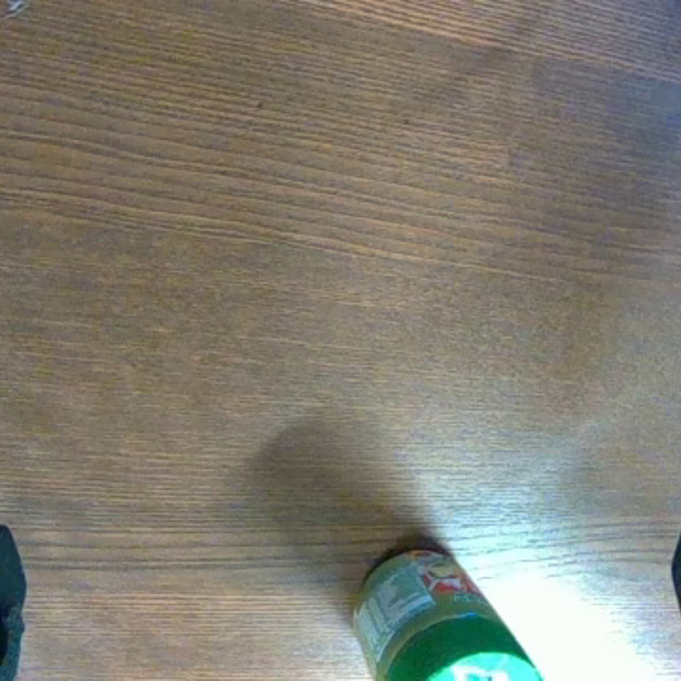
With respect to the gripper tips, the lateral displacement of the green jar is 4.4 centimetres right.
To be level with the green jar, the gripper must still advance 10.6 centimetres.
